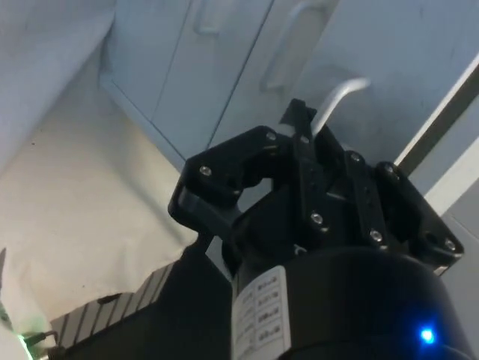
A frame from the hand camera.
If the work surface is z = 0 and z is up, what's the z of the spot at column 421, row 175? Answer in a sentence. It's 32.3 centimeters up.
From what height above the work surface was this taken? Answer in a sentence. The camera is at 36.8 centimeters.
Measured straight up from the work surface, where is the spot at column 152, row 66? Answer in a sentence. It's 6.8 centimeters up.
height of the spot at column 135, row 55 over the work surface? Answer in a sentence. It's 4.1 centimeters up.
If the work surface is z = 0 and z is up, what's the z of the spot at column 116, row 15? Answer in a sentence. Its height is 0.0 centimeters.
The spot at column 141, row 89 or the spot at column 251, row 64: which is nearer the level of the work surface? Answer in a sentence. The spot at column 141, row 89 is lower.
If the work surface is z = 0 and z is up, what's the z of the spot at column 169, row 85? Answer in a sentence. Its height is 9.7 centimeters.
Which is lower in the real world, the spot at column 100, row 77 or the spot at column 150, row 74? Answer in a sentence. The spot at column 100, row 77 is lower.
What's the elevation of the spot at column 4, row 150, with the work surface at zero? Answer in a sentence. Its height is 1.9 centimeters.
